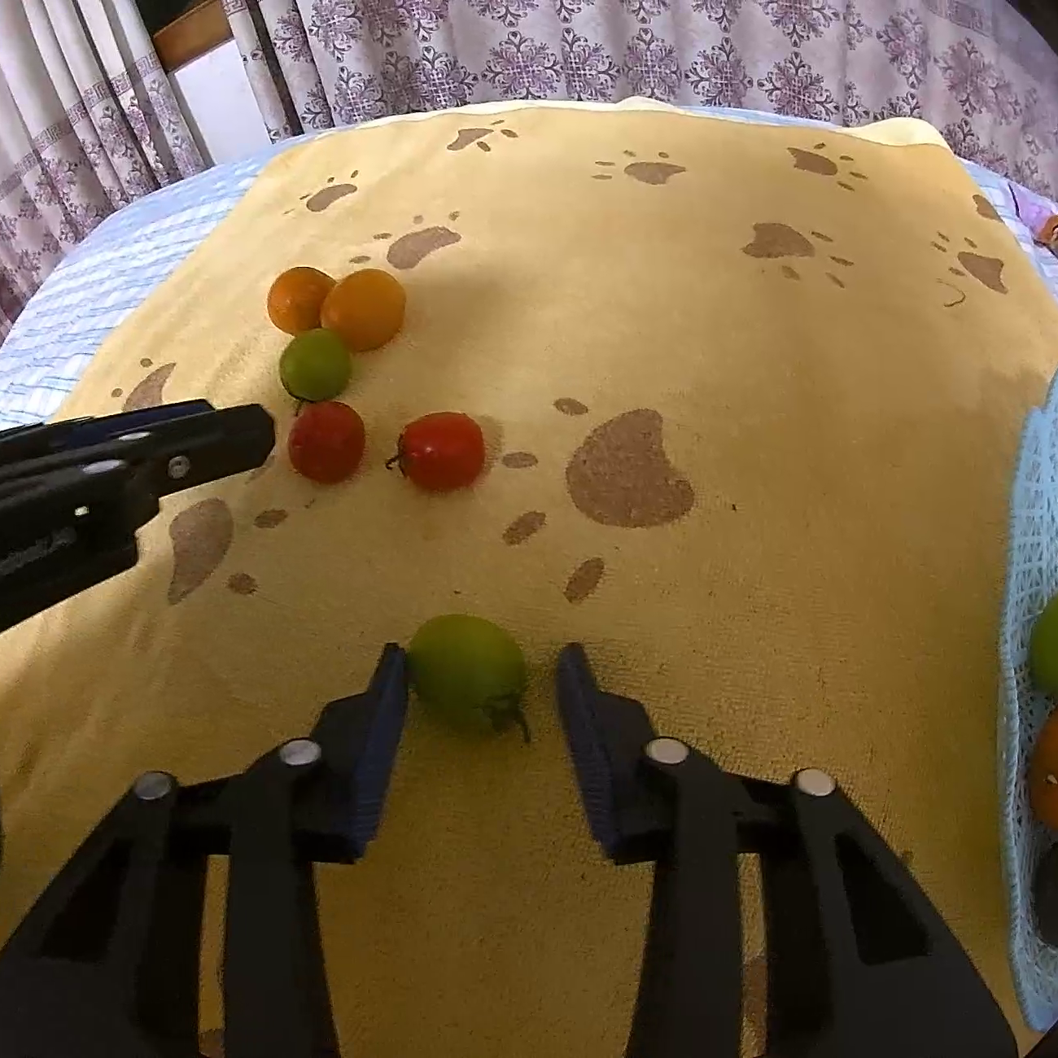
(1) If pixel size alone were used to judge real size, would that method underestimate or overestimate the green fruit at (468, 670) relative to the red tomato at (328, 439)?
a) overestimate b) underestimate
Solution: a) overestimate
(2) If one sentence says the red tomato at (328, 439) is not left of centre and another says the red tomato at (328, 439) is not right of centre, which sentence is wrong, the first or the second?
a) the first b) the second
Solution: a) the first
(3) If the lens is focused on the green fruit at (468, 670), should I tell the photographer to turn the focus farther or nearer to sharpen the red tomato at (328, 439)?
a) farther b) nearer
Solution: a) farther
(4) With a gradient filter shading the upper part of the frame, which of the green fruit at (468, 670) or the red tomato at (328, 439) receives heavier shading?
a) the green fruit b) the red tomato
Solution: b) the red tomato
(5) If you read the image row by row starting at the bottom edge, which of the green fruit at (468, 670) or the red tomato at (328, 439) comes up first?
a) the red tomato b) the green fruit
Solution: b) the green fruit
